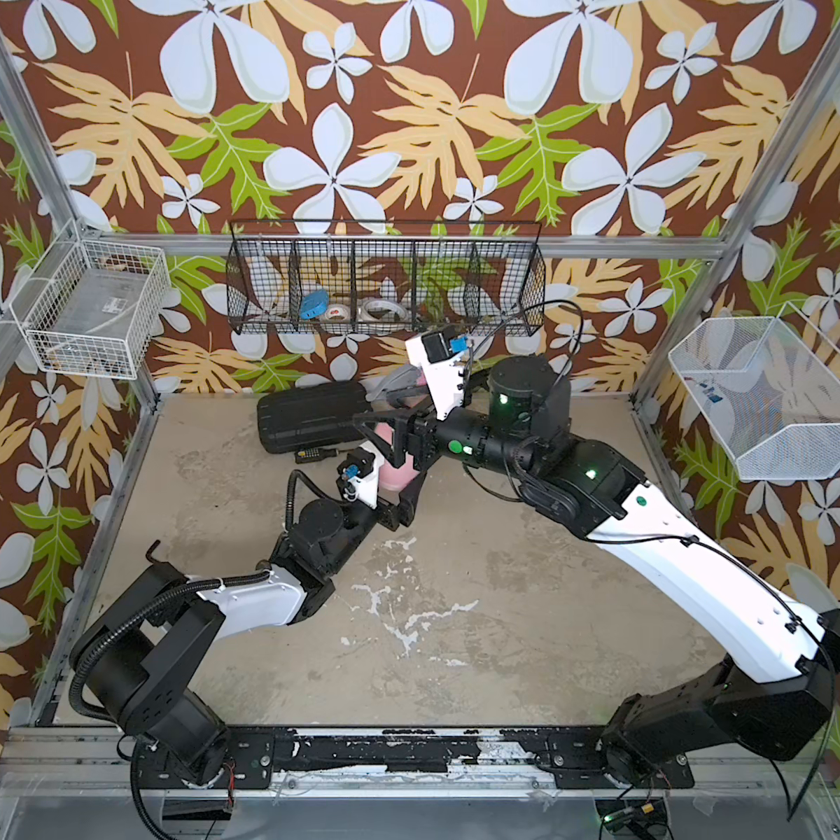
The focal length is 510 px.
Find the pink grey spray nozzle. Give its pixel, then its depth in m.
(402, 386), 0.650 m
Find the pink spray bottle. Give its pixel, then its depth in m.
(391, 478), 0.751 m
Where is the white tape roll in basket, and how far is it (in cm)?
(378, 309), 100.7 cm
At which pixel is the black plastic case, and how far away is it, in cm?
(310, 416), 111.6 cm
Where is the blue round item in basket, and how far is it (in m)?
(313, 304), 0.970 m
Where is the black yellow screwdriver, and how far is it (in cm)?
(304, 455), 109.3 cm
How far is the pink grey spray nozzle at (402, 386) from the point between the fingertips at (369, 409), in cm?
6.0
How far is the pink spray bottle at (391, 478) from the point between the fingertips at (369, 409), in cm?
16.3
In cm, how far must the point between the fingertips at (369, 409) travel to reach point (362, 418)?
4.5
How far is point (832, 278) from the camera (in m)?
0.747
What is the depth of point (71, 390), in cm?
95.8
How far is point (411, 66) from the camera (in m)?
0.746
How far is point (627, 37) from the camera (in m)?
0.725
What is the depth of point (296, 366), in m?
1.206
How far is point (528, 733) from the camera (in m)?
0.786
